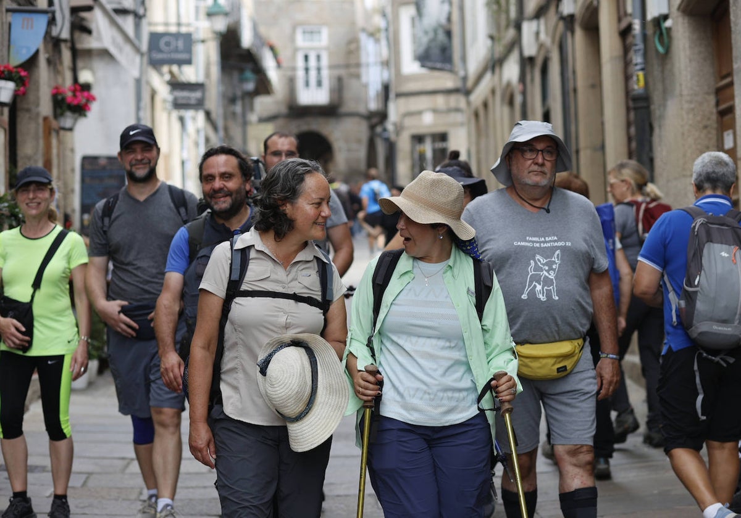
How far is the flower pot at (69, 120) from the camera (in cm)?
1361.7
